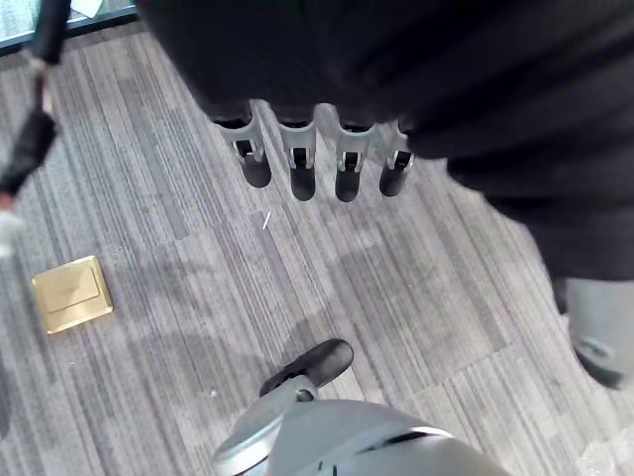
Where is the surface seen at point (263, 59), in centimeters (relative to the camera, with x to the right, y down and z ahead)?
(-1.4, -4.5, 7.0)

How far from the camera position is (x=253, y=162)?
6.02 inches

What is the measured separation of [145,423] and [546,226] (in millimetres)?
677

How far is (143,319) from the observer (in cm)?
57.7

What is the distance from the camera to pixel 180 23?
0.208 feet

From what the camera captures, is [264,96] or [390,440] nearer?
[264,96]

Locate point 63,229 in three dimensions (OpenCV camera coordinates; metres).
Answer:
(-0.498, -0.054, 0.587)

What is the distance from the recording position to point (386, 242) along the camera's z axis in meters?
0.643

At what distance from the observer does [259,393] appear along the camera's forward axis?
57.2 centimetres

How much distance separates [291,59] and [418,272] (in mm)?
608

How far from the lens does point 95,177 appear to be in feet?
1.988

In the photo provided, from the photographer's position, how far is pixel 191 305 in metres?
0.589

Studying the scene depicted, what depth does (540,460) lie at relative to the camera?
600 mm

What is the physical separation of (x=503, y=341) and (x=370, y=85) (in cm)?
69.6

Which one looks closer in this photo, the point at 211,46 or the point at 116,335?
the point at 211,46

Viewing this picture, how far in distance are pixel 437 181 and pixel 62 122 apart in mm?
778

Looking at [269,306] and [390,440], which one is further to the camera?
[269,306]

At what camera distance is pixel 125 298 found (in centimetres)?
57.8

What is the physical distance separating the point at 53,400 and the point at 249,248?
1.412ft

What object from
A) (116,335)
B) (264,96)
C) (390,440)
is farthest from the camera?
(116,335)

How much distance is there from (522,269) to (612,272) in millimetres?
684

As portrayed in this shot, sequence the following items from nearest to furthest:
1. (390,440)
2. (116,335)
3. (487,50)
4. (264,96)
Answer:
(487,50) < (264,96) < (390,440) < (116,335)

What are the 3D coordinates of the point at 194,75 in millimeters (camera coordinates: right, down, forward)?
(-34, -48, 81)
